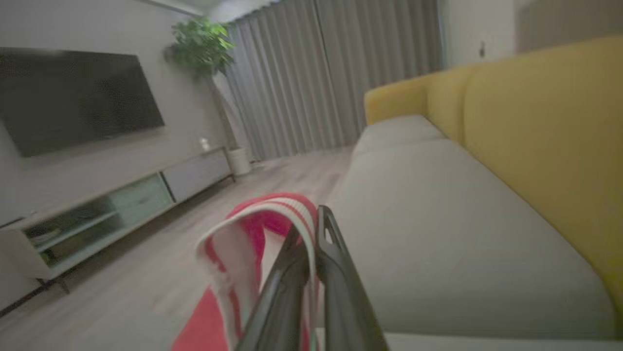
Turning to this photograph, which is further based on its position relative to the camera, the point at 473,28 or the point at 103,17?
the point at 103,17

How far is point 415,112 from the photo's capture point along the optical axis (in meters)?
2.344

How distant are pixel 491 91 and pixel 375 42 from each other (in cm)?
263.6

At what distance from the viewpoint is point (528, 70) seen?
647 millimetres

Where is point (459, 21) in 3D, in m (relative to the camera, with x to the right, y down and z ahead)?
(1.296, -1.520, 2.033)

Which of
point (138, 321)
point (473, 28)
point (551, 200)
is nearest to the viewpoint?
point (551, 200)

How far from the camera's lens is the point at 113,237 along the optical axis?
1.745 m

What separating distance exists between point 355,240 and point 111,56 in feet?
9.049

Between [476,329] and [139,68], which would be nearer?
[476,329]

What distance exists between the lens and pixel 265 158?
13.318ft

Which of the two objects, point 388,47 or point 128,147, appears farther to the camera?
point 388,47

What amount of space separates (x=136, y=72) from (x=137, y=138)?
63.5 cm

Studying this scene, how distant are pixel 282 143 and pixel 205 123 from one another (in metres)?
1.179

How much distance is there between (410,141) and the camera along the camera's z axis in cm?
136.2

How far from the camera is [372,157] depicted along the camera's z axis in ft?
4.092

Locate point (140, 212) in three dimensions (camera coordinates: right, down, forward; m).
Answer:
(-1.403, 0.145, 1.937)

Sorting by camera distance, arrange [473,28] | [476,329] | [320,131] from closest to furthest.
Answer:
[476,329] < [473,28] < [320,131]

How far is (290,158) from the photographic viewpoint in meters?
3.695

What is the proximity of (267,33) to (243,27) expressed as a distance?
39.4 centimetres

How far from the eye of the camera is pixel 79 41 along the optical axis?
1.908 meters

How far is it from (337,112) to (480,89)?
8.549 ft

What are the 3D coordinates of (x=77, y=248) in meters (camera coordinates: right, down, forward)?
(-1.659, 0.376, 1.630)

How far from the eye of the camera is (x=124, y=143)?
219.1cm
